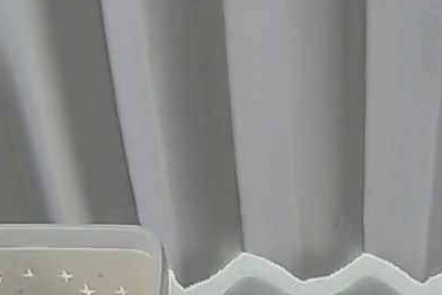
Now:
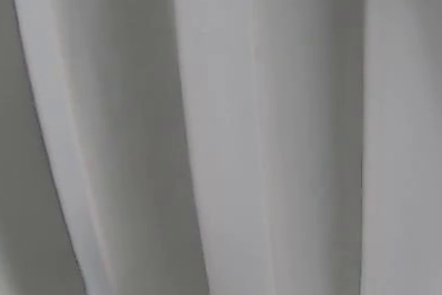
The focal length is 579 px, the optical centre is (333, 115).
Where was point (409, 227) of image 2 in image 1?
[402, 148]
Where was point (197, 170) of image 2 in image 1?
[235, 103]
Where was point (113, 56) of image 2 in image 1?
[177, 8]
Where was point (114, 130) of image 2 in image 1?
[175, 66]
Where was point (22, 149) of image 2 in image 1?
[96, 86]
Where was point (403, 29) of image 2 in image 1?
out of view
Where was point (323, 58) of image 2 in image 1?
[336, 12]
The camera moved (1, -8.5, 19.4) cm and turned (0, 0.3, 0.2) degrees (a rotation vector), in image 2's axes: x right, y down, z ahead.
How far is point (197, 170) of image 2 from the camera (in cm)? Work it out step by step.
Same point in image 1: (235, 103)
Lens distortion: small
Corrected for the turn = (235, 103) rotated by (0, -0.3, -0.2) degrees = (232, 103)
Shift in y = 103 − 170 = -67 px
Pixels from centre = 103 − 115 = -12 px
Depth = (focal length × move down − pixels from centre × move ahead) / shift = (579 × (-8.5) − (-12) × 19.4) / (-67) = (-4921.5 − (-232.8)) / (-67) = -4688.7 / (-67) = 70.0 cm
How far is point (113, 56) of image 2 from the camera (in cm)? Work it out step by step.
Same point in image 1: (177, 8)
Lens distortion: too large to triangulate
Depth by eye ≈ 58.0 cm
